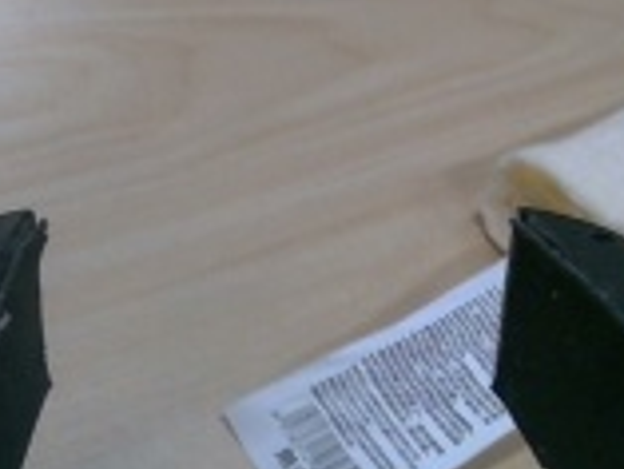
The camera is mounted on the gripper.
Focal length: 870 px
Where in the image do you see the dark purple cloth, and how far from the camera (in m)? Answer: Dark purple cloth not visible
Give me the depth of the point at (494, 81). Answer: 0.262 metres
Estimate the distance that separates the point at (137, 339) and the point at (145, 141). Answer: 0.052 metres
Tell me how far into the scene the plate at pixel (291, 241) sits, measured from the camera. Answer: Not visible
